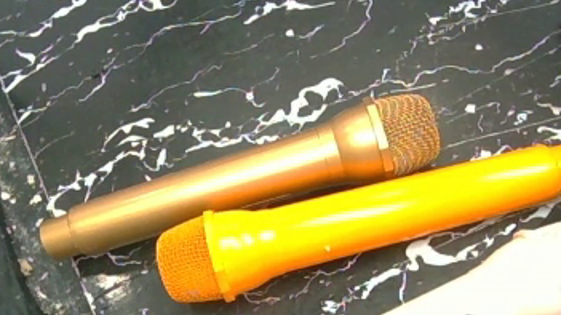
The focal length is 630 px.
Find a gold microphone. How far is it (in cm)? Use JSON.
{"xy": [384, 138], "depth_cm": 33.3}
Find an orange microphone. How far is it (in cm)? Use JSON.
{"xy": [218, 255], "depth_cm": 31.5}
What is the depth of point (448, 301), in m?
0.30
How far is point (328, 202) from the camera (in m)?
0.33
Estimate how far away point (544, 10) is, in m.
0.40
